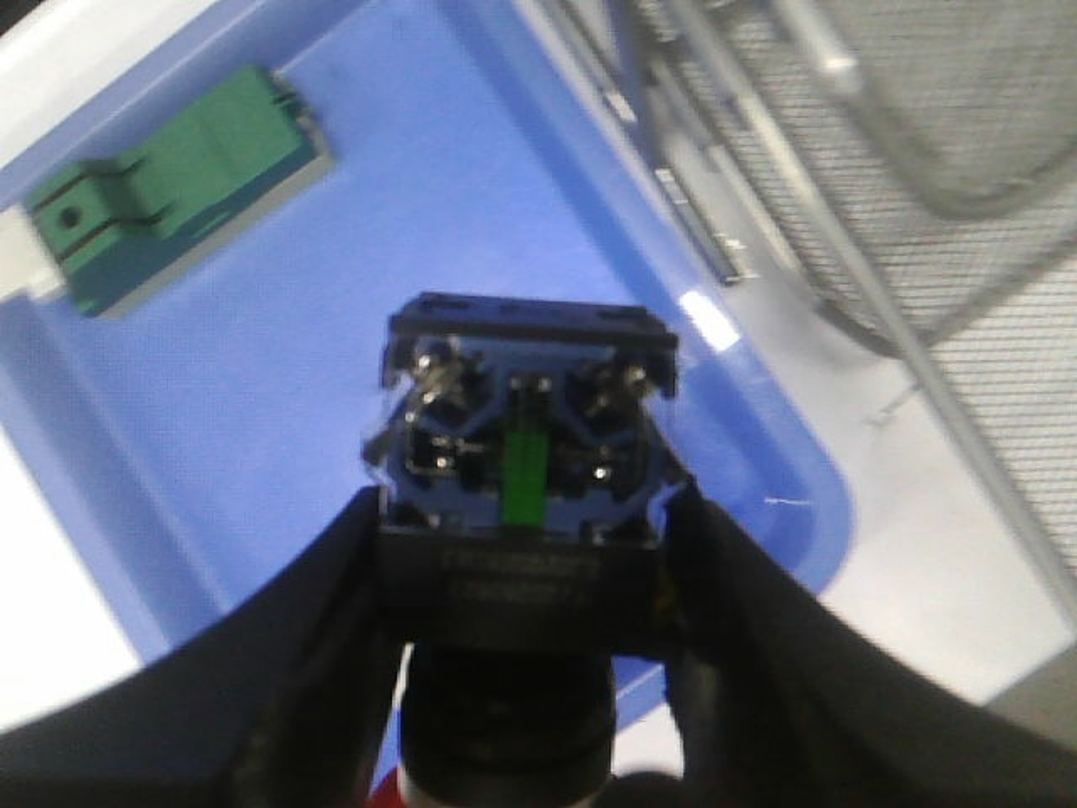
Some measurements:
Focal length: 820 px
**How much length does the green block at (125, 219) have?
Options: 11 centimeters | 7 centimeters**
11 centimeters

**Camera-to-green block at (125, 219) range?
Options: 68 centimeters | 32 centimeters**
32 centimeters

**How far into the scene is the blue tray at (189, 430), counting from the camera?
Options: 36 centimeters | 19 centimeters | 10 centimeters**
36 centimeters

